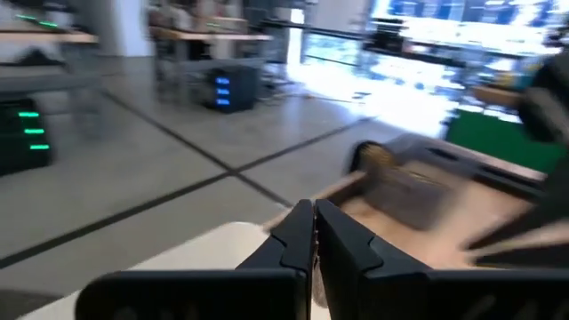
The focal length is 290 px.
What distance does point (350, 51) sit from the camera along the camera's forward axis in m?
4.242

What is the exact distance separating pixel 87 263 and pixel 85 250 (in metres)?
0.095

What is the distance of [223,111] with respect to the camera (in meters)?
3.321

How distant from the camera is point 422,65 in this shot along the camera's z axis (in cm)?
355.7

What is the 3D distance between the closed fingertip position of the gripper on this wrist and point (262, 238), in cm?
17.7

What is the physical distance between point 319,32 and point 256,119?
2219 mm

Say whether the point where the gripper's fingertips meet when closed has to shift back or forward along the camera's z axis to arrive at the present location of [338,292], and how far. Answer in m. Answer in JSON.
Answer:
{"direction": "back", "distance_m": 0.034}

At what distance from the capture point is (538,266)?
13.7 cm

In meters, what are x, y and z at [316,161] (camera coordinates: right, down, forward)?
(0.248, -0.012, 2.436)

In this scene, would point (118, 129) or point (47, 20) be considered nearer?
point (47, 20)

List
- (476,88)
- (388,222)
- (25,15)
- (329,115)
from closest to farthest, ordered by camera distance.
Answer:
(388,222)
(476,88)
(25,15)
(329,115)

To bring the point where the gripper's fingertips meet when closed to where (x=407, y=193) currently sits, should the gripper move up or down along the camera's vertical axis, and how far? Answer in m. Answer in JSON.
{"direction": "down", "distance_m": 0.026}

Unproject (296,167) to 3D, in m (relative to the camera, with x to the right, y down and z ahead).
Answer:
(0.072, 0.039, 2.305)

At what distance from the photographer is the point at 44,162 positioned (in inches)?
78.90

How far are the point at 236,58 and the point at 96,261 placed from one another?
9.265 ft

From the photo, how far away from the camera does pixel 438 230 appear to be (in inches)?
17.08

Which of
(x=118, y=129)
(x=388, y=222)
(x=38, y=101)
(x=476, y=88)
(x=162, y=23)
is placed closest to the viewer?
(x=388, y=222)

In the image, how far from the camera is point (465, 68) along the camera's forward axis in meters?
3.302

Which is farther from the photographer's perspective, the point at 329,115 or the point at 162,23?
the point at 329,115

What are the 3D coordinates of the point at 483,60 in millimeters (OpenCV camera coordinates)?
(2186, -1148, 3183)

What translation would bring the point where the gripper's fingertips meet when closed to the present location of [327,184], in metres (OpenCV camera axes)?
(0.284, 0.140, 2.009)

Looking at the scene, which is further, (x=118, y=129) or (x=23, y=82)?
(x=118, y=129)

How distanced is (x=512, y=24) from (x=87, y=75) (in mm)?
4148

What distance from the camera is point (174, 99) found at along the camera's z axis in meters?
3.384

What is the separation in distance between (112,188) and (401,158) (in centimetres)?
185.1

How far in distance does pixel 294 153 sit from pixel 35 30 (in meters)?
2.086

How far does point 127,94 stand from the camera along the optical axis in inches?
141.63
